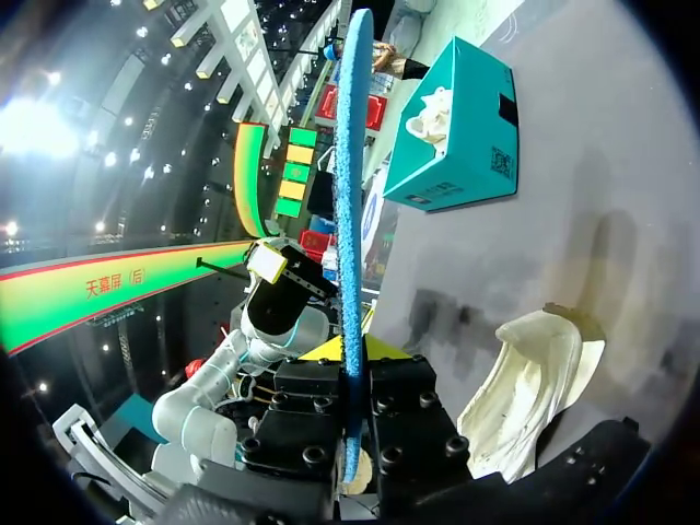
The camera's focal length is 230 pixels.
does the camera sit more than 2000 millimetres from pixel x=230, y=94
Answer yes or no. yes
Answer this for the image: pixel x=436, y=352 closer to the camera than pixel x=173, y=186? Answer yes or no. yes
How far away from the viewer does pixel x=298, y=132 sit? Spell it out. six thousand nine hundred eighty-seven millimetres
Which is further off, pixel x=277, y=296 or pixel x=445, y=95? pixel x=445, y=95
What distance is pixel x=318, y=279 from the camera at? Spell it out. two hundred seventy-four millimetres
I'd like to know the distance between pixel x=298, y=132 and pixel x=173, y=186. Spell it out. four thousand four hundred fourteen millimetres
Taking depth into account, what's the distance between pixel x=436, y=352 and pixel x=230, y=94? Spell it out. seven thousand three hundred twenty-nine millimetres
